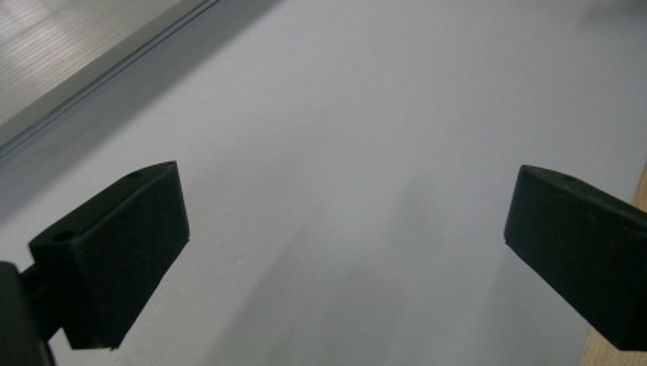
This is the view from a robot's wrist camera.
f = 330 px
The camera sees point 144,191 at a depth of 2.9in.
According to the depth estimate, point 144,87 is 7.7in from the camera.
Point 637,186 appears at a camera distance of 5.8in.
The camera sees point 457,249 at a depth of 5.4in.
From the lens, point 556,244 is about 2.7in away.
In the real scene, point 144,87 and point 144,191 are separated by 5.9in, point to point.
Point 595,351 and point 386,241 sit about 3.1in from each other.
